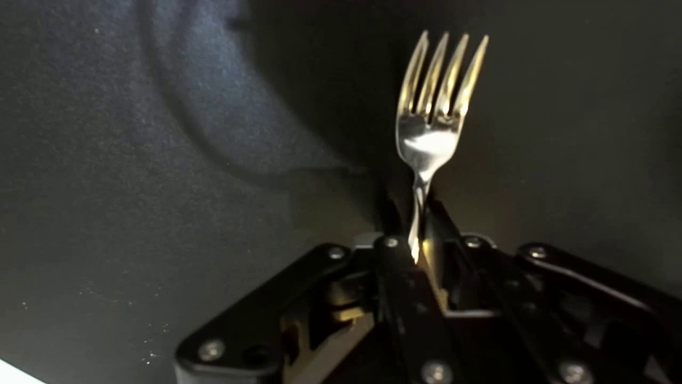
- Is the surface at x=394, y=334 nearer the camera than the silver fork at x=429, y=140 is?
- Yes.
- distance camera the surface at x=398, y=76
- 0.149 meters.
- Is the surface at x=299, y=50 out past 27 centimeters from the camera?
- No.
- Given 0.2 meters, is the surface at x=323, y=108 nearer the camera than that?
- Yes.
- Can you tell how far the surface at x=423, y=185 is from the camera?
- 0.158 meters.
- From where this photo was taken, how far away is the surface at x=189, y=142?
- 0.161 meters.
